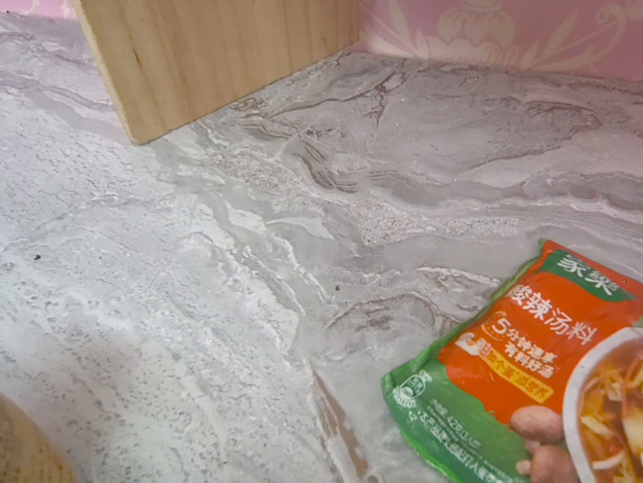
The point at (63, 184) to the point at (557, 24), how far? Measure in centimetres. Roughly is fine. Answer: About 37 centimetres apart.
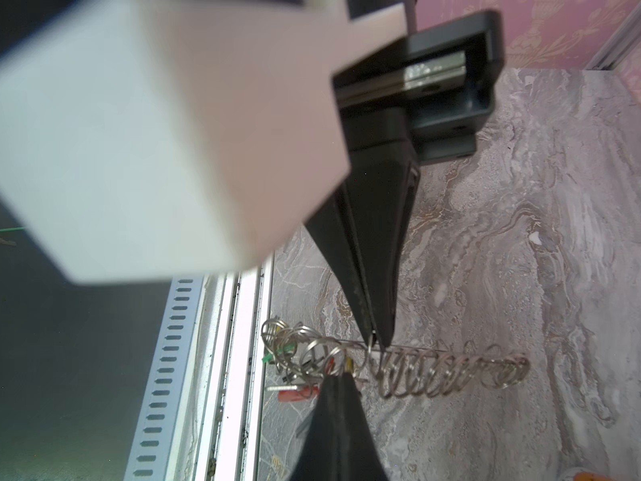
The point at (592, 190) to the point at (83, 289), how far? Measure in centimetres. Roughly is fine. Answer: About 77 centimetres apart.
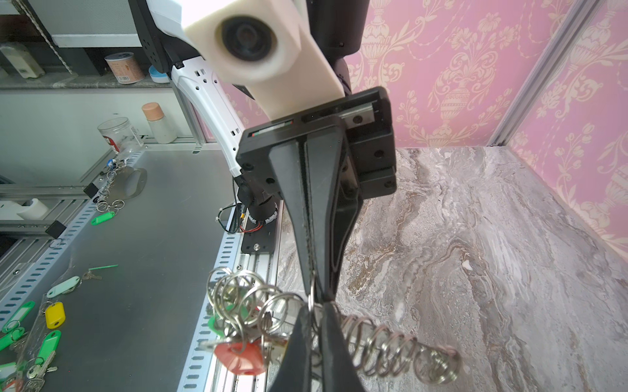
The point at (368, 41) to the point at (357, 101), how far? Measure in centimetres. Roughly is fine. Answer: About 55 centimetres apart.
